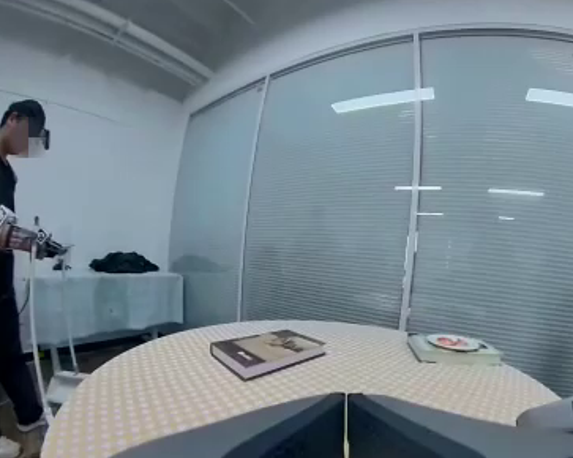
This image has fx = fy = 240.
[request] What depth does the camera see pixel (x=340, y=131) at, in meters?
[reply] 1.345 meters
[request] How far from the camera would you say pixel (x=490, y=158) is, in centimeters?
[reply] 83.6 centimeters
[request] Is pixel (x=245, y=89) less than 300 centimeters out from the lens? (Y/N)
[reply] Y
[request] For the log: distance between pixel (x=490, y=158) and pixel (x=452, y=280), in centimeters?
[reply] 59.2 centimeters
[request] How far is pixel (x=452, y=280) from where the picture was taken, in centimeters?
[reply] 85.5 centimeters
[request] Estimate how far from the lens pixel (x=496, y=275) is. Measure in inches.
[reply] 29.2 inches
